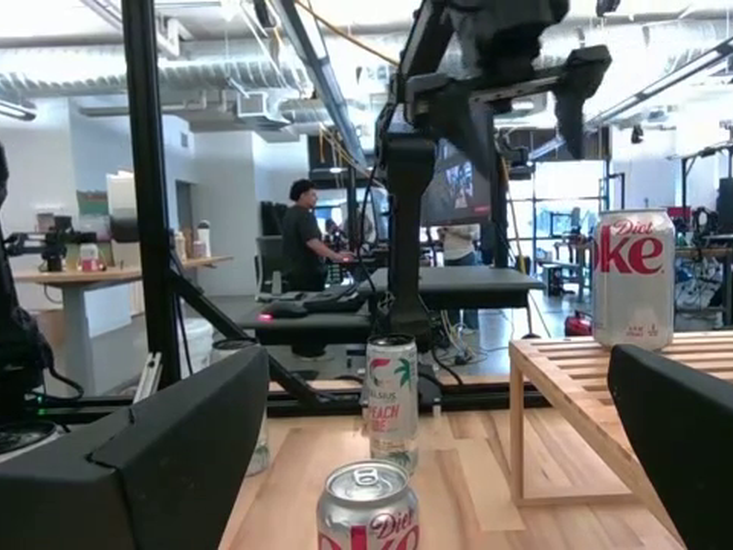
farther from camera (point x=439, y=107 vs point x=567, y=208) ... point x=567, y=208
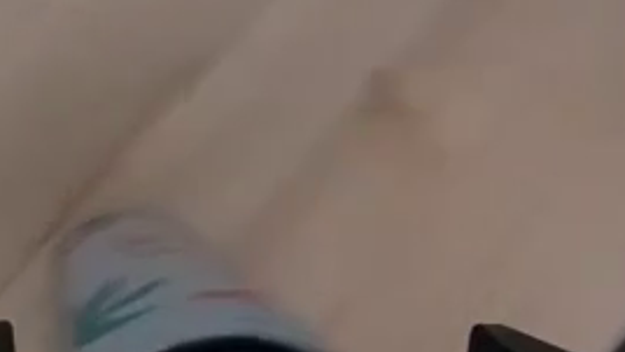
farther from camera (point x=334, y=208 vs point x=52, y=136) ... point x=334, y=208
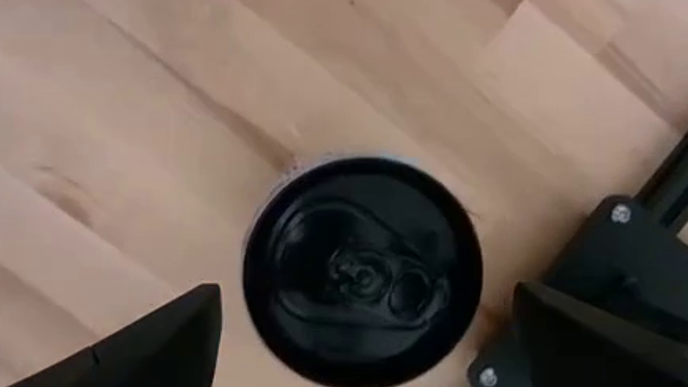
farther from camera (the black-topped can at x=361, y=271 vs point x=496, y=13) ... point x=496, y=13
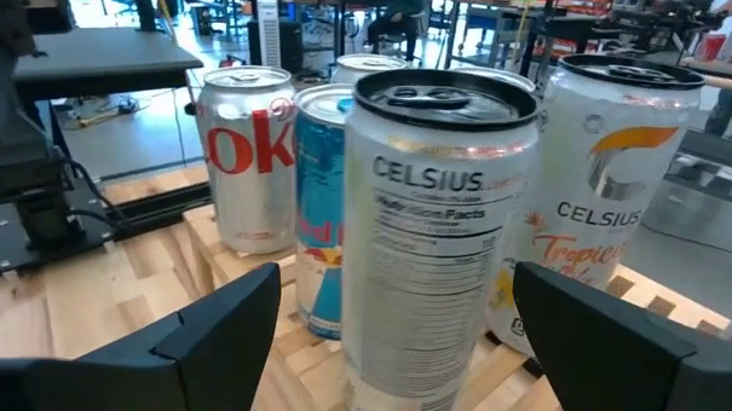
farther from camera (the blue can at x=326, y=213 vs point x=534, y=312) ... the blue can at x=326, y=213
